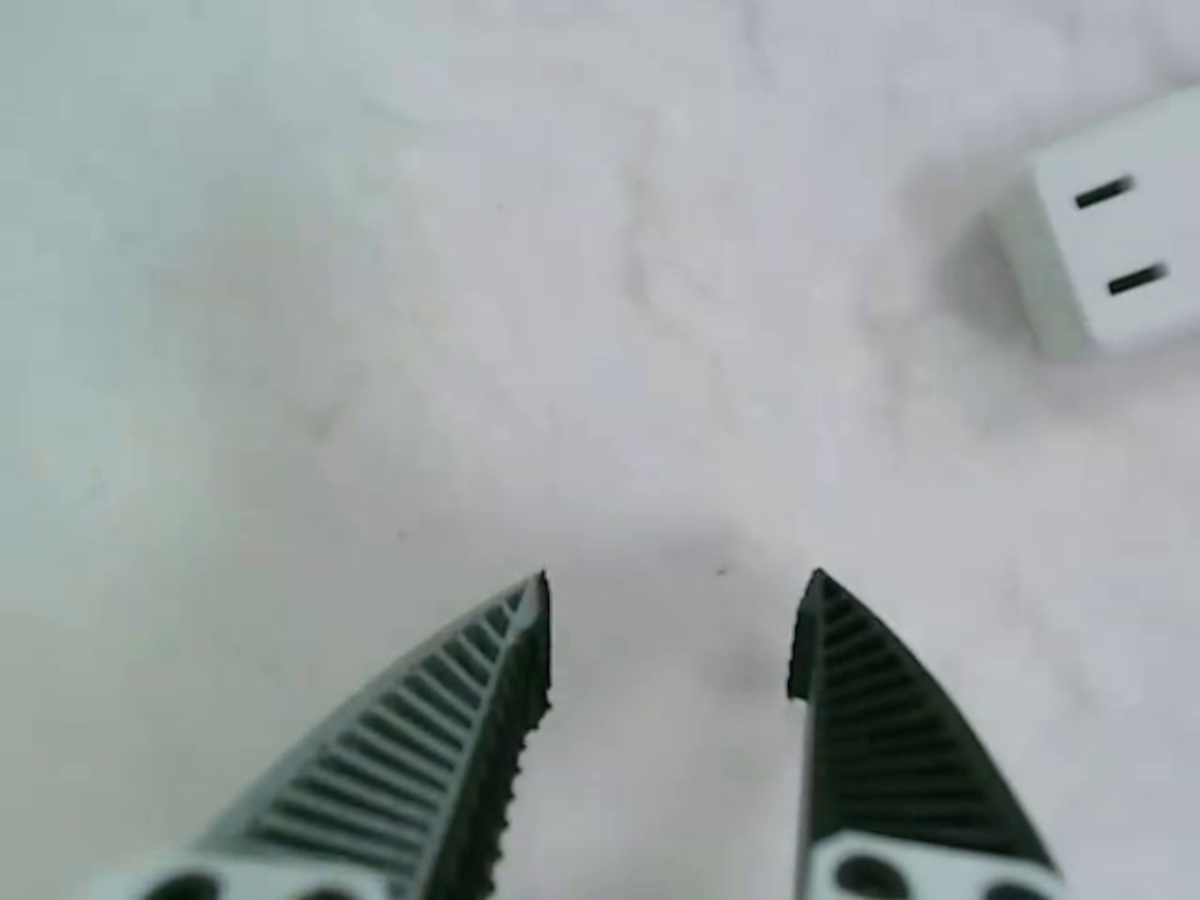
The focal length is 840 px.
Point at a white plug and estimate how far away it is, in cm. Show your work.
Position in the image: (1097, 225)
Edge pixels: (1088, 134), (1165, 337)
Size in pixels = √((1165 - 1088)² + (337 - 134)²) = 217 px
True size ≈ 3.0 cm
Distance from the camera = focal length × true size / size in pixels = 840 × 3.0 / 217 = 11.6 cm
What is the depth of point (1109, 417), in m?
0.127
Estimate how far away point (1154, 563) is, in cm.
12.6
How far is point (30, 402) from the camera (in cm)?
18.5
